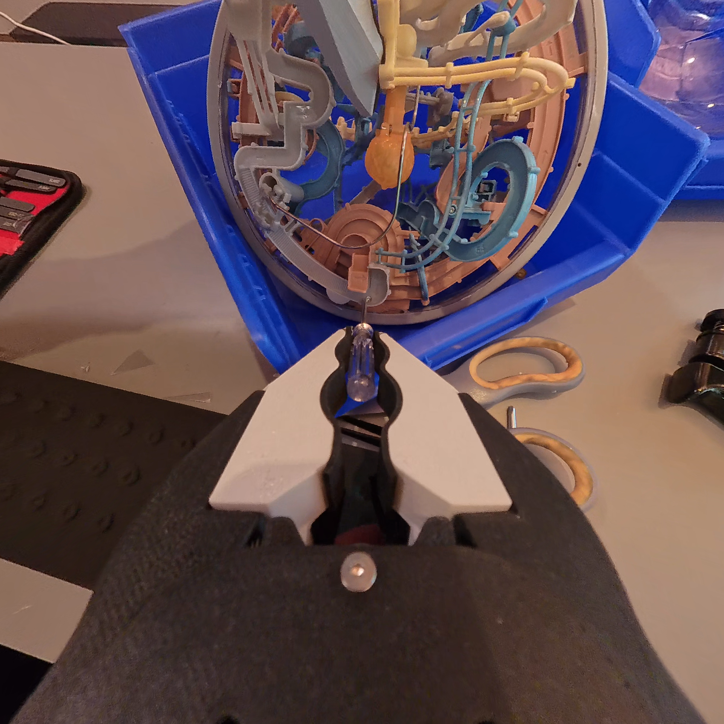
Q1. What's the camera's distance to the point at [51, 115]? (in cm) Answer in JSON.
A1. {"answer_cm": 35.2}

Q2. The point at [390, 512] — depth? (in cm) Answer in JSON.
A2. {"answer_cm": 16.0}

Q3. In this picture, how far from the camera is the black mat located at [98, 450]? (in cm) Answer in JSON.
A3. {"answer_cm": 17.9}

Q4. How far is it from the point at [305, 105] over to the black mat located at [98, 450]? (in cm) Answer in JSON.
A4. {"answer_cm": 21.7}

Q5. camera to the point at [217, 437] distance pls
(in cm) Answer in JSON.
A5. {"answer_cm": 7.8}

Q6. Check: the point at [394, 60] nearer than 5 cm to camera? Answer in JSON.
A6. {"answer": false}

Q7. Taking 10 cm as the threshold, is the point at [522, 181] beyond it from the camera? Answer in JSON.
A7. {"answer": true}

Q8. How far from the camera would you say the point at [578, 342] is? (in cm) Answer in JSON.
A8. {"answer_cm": 20.9}

